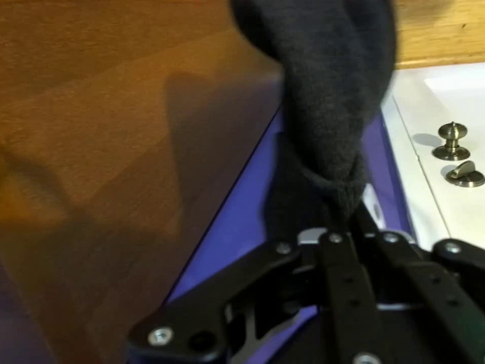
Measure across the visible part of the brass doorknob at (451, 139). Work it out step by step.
Physical size ≈ 7.3 cm
Edge pixels: (451, 122), (451, 160)
Size in the image = 160 − 122 = 38 px
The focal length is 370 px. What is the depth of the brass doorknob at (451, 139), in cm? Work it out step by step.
Depth = focal length × physical size / size in the image = 370 × 7.3 / 38 = 71.1 cm
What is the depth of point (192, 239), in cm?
52.1
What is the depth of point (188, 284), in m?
0.482
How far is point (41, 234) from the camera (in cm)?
25.6
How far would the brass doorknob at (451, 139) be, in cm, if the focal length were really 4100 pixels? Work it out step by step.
Depth = focal length × physical size / size in the image = 4100 × 7.3 / 38 = 787.6 cm
